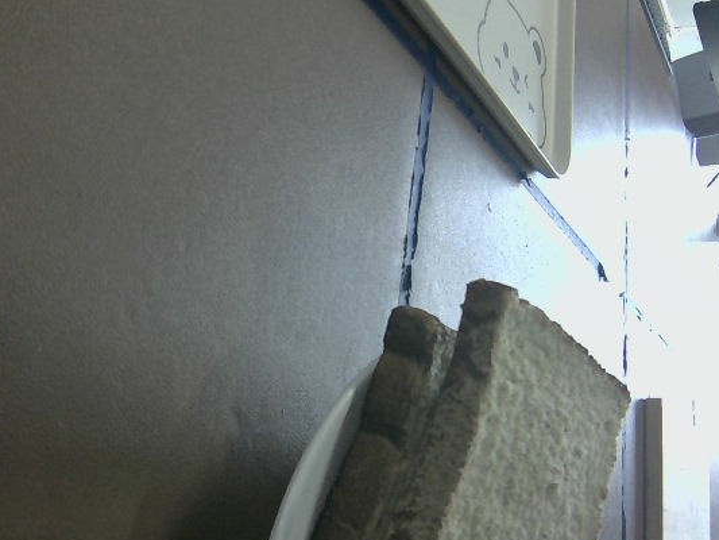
camera range to the spot at pixel 669,521:
25.8 in.
the spot at pixel 134,147 camera depth:
6.7 in.
line length the spot at pixel 247,240 to the spot at pixel 61,438:
3.2 in.
the spot at pixel 134,147 → the spot at pixel 669,521 length:
27.1 in.
true distance the spot at pixel 198,439 to the spot at pixel 149,311:
1.6 in.
